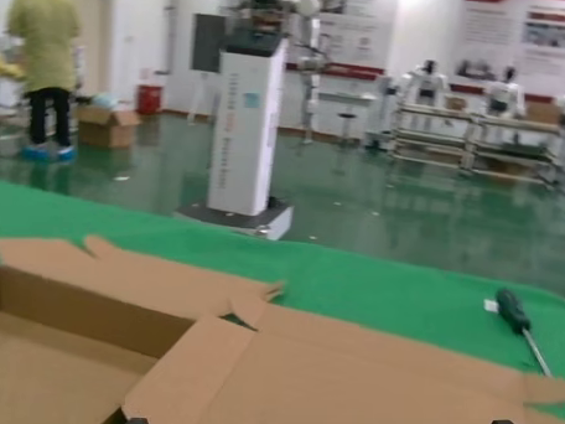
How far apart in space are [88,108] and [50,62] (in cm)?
111.1

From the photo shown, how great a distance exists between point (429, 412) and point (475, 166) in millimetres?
6344

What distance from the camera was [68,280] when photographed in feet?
1.62

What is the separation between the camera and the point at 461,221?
4082 mm

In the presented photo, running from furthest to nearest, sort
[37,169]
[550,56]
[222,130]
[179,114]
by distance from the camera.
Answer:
1. [179,114]
2. [550,56]
3. [37,169]
4. [222,130]

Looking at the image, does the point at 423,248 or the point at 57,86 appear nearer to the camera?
the point at 423,248

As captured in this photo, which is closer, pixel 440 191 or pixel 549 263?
pixel 549 263

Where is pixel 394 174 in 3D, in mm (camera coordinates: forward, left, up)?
(5555, -1277, 428)

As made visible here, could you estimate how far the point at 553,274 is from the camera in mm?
3174

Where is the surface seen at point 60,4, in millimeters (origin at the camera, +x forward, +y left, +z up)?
(4011, 1824, 1702)

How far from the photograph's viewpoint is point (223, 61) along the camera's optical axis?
98.13 inches

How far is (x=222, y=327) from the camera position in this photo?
416mm

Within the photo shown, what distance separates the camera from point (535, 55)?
244.12 inches

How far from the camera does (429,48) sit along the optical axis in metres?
6.45

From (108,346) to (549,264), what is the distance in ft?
11.57

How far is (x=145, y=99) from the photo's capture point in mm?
7080

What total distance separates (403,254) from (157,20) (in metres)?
5.59

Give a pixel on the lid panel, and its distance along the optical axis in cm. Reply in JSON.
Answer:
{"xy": [381, 414], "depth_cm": 35.9}
